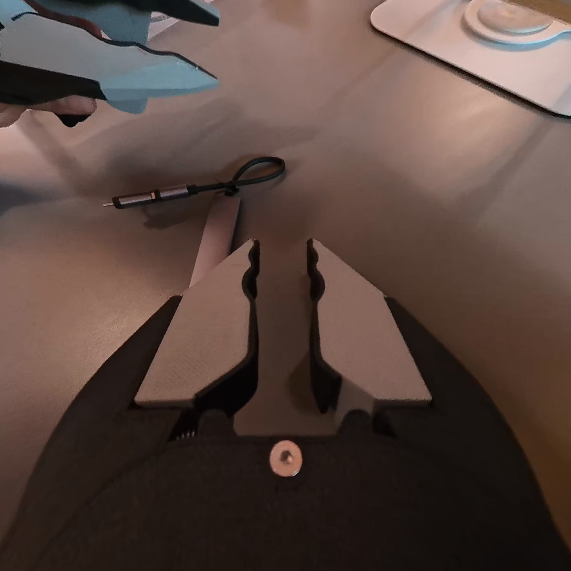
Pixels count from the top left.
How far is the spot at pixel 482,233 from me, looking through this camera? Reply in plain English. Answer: Along the camera's viewing axis, the spot at pixel 482,233 is 181 millimetres out.
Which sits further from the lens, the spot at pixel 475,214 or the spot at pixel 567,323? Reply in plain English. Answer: When the spot at pixel 567,323 and the spot at pixel 475,214 are compared by camera distance, the farther is the spot at pixel 475,214.
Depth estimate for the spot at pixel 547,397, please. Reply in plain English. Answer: Measured from the camera, the spot at pixel 547,397 is 147 millimetres away.
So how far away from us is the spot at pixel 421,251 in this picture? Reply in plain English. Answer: Measured from the camera, the spot at pixel 421,251 is 181 millimetres away.
